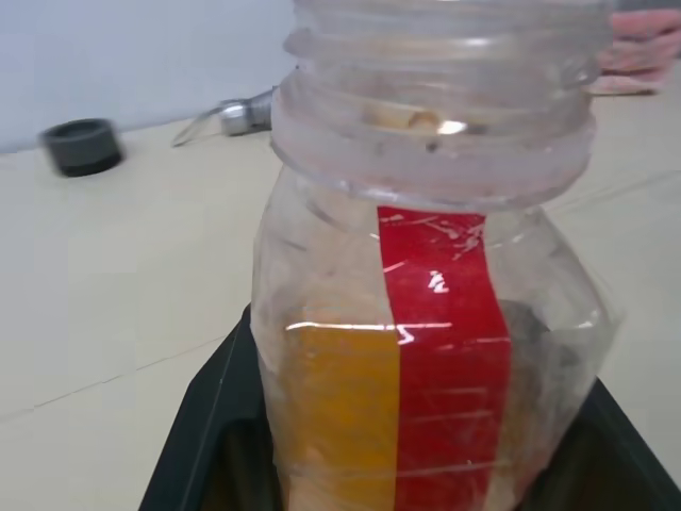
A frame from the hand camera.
Question: which is nearer, pixel (219, 407) or pixel (243, 95)
Answer: Pixel (219, 407), by the look of it.

Question: What distance separates pixel (647, 461) from the camera? In cm, please.
Answer: The depth is 6 centimeters.

Question: Estimate the distance that separates pixel (659, 33) and pixel (647, 461). In cm, please.
Answer: approx 56 centimeters

Question: What's the range from the camera to pixel (60, 122)? In cm, please.
Answer: Looks like 47 centimeters.

Question: Tell me how far into the scene pixel (75, 178) sits, measured from the camera. In cm, please.
Answer: It's about 40 centimeters away.

Question: How far does pixel (659, 33) lie from the point of view of this shot? In cm, please.
Answer: Roughly 45 centimeters from the viewpoint.

Question: If I'm looking through this camera, how far away is pixel (123, 396)? In cm, please.
Answer: It's about 20 centimeters away.

